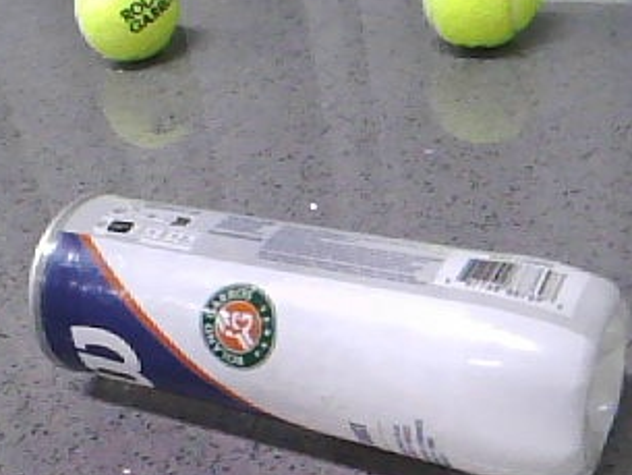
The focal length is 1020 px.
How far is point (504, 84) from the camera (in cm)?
58.2
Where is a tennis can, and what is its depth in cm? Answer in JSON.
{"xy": [475, 361], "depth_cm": 30.5}
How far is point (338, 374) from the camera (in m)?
0.327
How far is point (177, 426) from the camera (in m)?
0.401
